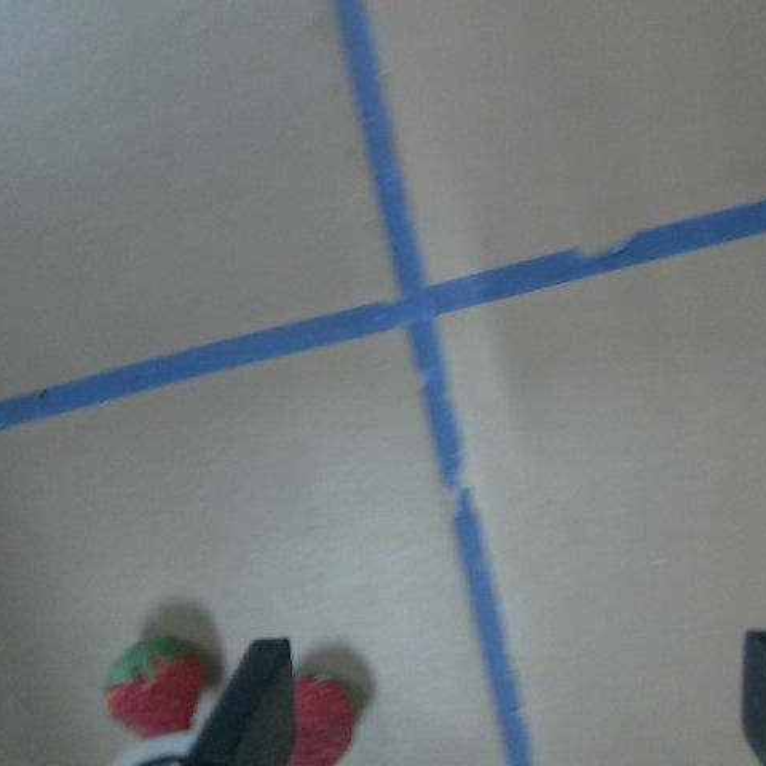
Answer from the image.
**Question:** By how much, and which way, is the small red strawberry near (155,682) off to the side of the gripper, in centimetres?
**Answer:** 11.6 cm left.

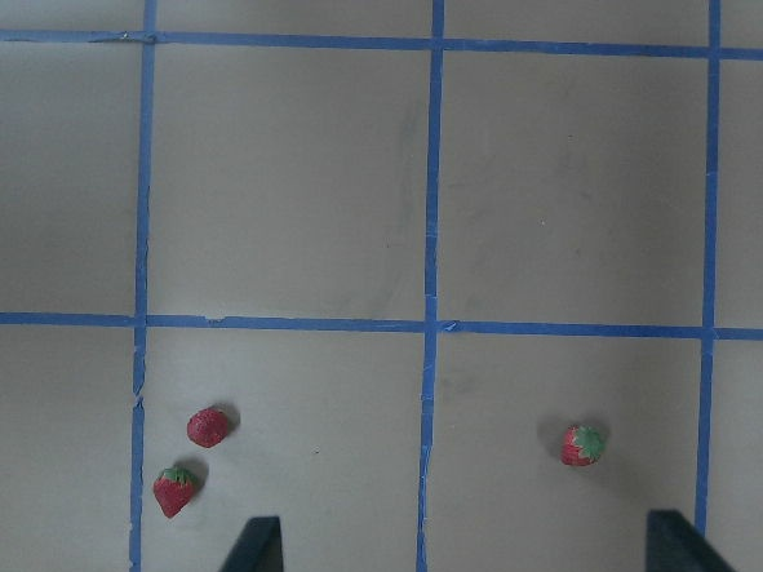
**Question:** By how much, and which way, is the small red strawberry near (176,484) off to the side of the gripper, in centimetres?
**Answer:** 20.8 cm left.

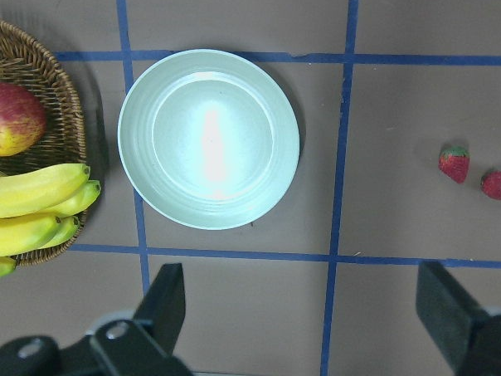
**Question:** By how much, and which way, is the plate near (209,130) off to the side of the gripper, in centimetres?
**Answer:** 8.8 cm left.

